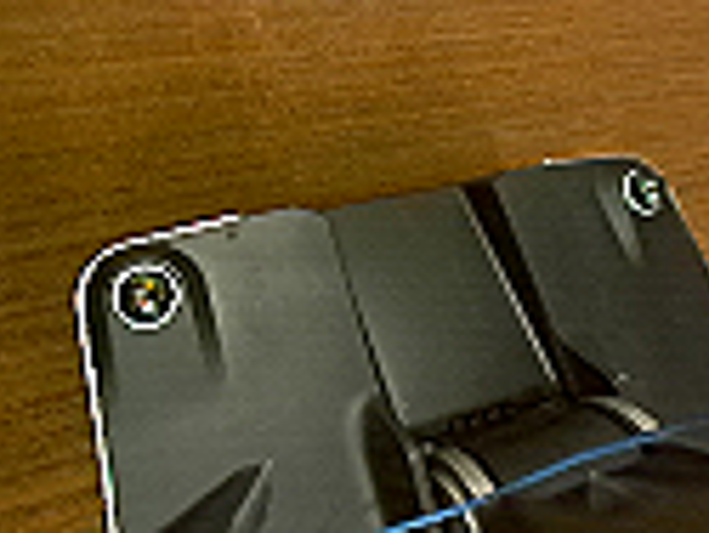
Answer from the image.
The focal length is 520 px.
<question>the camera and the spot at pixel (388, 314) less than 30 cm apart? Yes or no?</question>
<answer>No</answer>
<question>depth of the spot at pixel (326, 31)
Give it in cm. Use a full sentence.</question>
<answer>The camera sees the spot at pixel (326, 31) at a depth of 84 cm.</answer>
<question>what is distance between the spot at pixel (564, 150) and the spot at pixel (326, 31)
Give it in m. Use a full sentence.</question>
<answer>In the real scene, the spot at pixel (564, 150) and the spot at pixel (326, 31) are separated by 0.47 m, point to point.</answer>
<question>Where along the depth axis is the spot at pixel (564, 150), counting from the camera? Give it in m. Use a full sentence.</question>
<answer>The spot at pixel (564, 150) has a depth from the camera of 0.94 m.</answer>
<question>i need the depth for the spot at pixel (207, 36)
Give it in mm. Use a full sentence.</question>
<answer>The spot at pixel (207, 36) has a depth from the camera of 793 mm.</answer>
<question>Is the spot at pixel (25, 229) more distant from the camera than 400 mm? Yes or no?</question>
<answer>Yes</answer>
